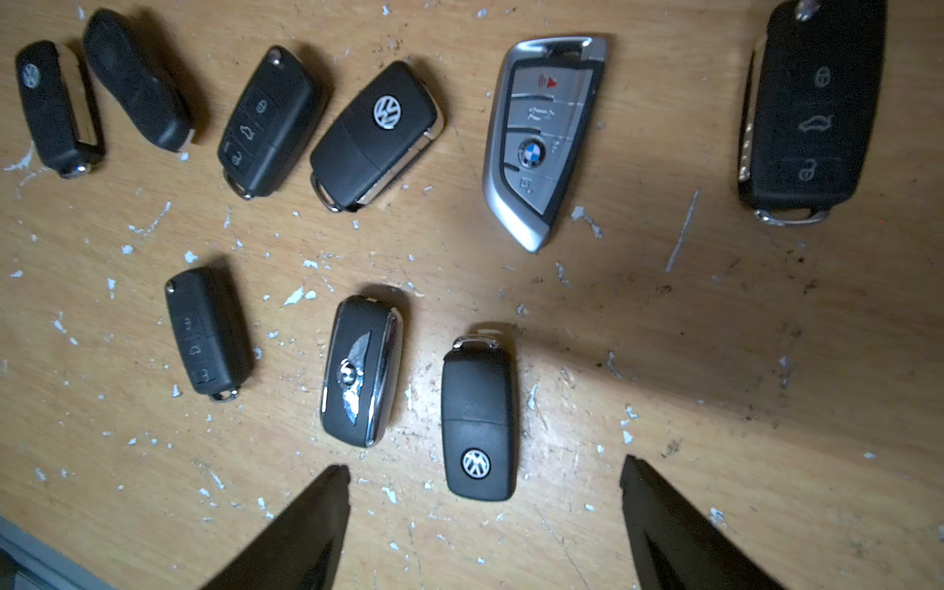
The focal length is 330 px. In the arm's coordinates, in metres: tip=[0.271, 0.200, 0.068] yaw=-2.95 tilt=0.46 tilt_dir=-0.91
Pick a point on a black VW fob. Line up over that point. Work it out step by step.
Black VW fob: pixel (477, 423)
Going straight down, the gripper lands at: (502, 415)
Gap right in the picture ≈ -0.010 m
Gap up in the picture ≈ -0.004 m
Picture right, in the arm's axes = (cos(yaw), sin(yaw)) = (cos(-2.95), sin(-2.95)) = (-0.982, -0.190)
Picture up, in the arm's axes = (-sin(yaw), cos(yaw)) = (0.190, -0.982)
Move = gap right × picture right + gap up × picture up = -0.010 × (-0.982, -0.190) + (-0.004) × (0.190, -0.982) = (0.009, 0.006) m
Target = tip + move = (0.271, 0.200) + (0.009, 0.006) = (0.280, 0.206) m
Distance to move = √(0.009² + 0.006²) = 0.011 m
Lined up before moving (within 0.02 m)? 0.011 < 0.02, so yes
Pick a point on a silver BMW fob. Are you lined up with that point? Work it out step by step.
Silver BMW fob: pixel (541, 138)
Going straight down, the gripper lands at: (502, 415)
Gap right in the picture ≈ 0.014 m
Gap up in the picture ≈ 0.105 m
Picture right, in the arm's axes = (cos(yaw), sin(yaw)) = (cos(-2.95), sin(-2.95)) = (-0.982, -0.190)
Picture up, in the arm's axes = (-sin(yaw), cos(yaw)) = (0.190, -0.982)
Move = gap right × picture right + gap up × picture up = 0.014 × (-0.982, -0.190) + 0.105 × (0.190, -0.982) = (0.006, -0.106) m
Target = tip + move = (0.271, 0.200) + (0.006, -0.106) = (0.277, 0.094) m
Distance to move = √(0.006² + (-0.106)²) = 0.106 m
Lined up (within 0.02 m)? 0.106 ≥ 0.02, so no
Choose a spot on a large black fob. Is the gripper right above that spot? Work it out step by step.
Large black fob: pixel (811, 107)
Going straight down, the gripper lands at: (502, 415)
Gap right in the picture ≈ 0.102 m
Gap up in the picture ≈ 0.107 m
Picture right, in the arm's axes = (cos(yaw), sin(yaw)) = (cos(-2.95), sin(-2.95)) = (-0.982, -0.190)
Picture up, in the arm's axes = (-sin(yaw), cos(yaw)) = (0.190, -0.982)
Move = gap right × picture right + gap up × picture up = 0.102 × (-0.982, -0.190) + 0.107 × (0.190, -0.982) = (-0.080, -0.124) m
Target = tip + move = (0.271, 0.200) + (-0.080, -0.124) = (0.191, 0.076) m
Distance to move = √((-0.080)² + (-0.124)²) = 0.148 m
Lined up (within 0.02 m)? 0.148 ≥ 0.02, so no
